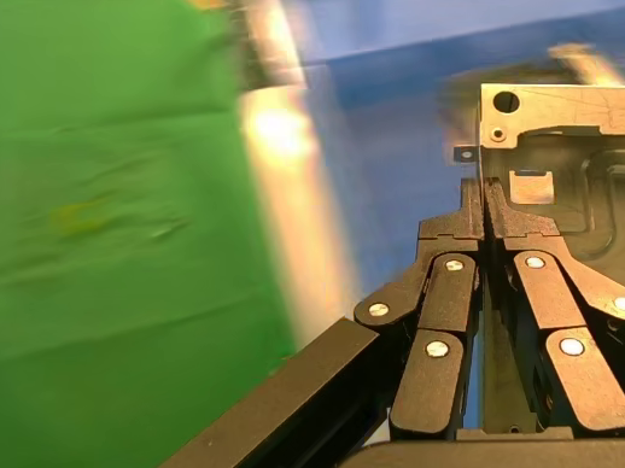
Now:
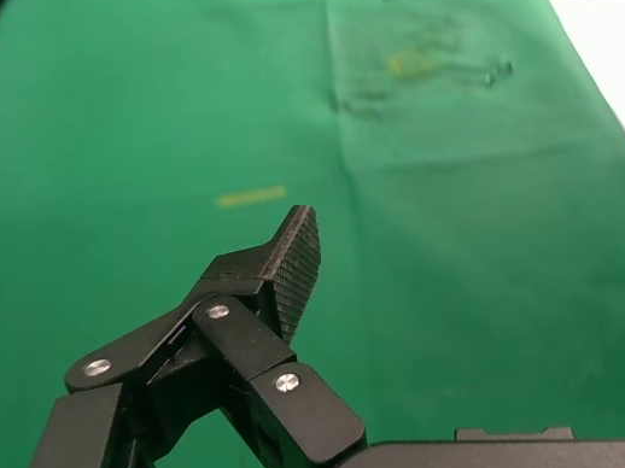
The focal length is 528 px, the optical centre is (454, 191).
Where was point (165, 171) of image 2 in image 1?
out of view
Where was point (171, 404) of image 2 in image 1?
on the gripper
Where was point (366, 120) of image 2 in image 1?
[18, 293]
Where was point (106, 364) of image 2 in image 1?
on the gripper
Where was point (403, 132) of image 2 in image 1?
[59, 304]
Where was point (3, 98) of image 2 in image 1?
out of view
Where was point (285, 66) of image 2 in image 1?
out of view
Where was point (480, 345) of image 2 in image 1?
out of view
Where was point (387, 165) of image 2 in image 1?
[34, 348]
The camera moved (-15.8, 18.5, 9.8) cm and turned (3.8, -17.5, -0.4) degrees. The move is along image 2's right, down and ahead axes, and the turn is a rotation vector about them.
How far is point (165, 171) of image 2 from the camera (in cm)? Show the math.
Match in image 1: out of view, so can't triangulate
Estimated depth ~ 41.3 cm
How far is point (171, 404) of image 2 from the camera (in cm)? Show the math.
Match in image 1: it moves with the camera, so can't triangulate
Estimated depth ~ 9.4 cm
